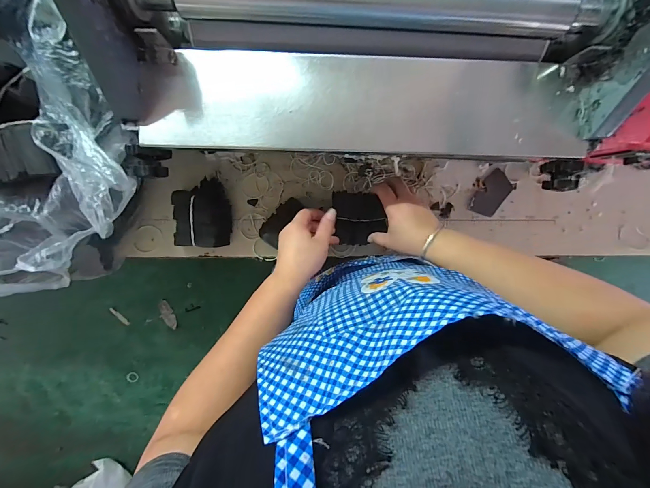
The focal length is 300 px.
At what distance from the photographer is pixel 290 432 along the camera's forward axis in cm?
16.4

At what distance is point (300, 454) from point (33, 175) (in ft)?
1.289

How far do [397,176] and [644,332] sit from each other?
0.304 metres

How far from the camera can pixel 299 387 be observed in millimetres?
187

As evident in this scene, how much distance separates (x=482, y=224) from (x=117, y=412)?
1.581 m

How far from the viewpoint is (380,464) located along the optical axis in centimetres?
15.3

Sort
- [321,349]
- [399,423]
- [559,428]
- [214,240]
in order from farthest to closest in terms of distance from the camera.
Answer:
[214,240], [321,349], [399,423], [559,428]

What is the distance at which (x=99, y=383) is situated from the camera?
1.247 m

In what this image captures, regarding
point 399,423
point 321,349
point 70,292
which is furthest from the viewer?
point 70,292

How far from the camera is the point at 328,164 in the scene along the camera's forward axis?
20.36 inches

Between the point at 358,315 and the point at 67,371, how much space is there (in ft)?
5.152

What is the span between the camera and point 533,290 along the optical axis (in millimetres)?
325

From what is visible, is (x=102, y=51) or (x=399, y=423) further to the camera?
(x=102, y=51)

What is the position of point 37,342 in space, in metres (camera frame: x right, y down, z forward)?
(-1.167, 0.399, 1.217)

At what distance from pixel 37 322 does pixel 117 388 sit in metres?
0.413

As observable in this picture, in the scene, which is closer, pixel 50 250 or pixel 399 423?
pixel 399 423

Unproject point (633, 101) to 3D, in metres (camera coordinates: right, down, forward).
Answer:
(0.310, -0.143, 0.301)

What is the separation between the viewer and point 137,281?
4.061ft

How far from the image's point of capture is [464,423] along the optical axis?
6.38 inches

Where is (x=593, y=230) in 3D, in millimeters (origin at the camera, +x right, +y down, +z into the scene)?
(492, -24, 549)

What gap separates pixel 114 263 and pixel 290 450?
48.0 centimetres

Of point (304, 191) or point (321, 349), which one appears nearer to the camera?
point (321, 349)

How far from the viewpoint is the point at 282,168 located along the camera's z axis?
0.519 m
